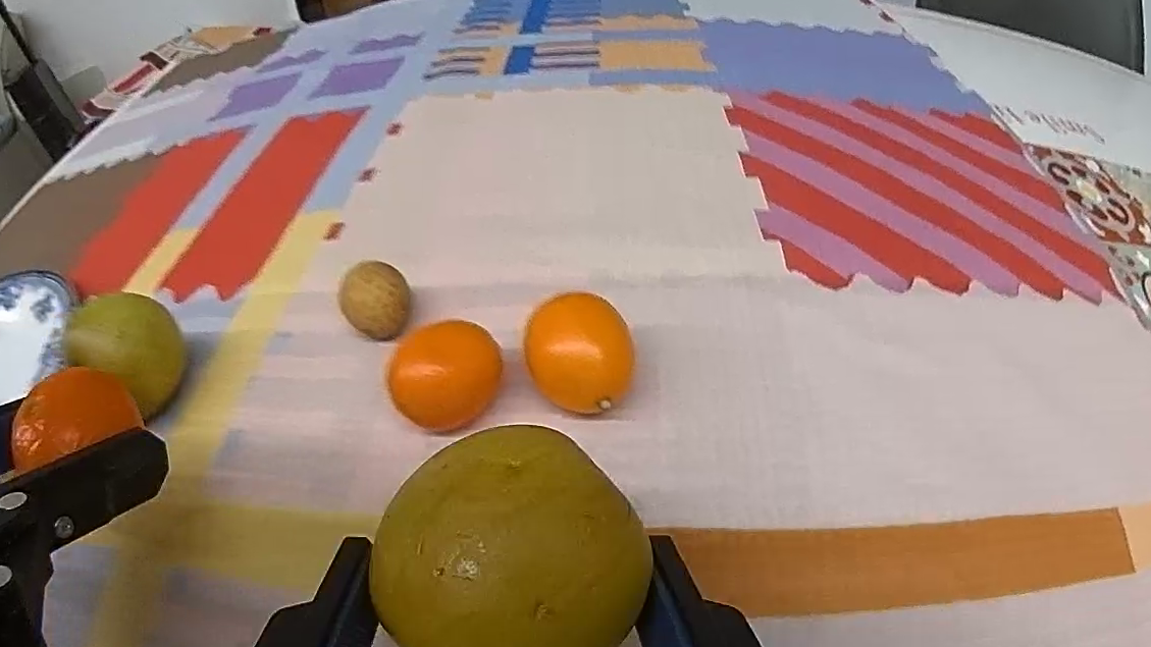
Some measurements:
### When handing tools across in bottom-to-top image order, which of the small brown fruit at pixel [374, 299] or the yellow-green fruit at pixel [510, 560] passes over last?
the small brown fruit

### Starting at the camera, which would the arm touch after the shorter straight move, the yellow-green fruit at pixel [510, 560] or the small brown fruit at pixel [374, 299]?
the yellow-green fruit

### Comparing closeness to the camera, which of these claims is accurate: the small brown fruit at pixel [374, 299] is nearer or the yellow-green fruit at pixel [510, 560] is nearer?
the yellow-green fruit is nearer

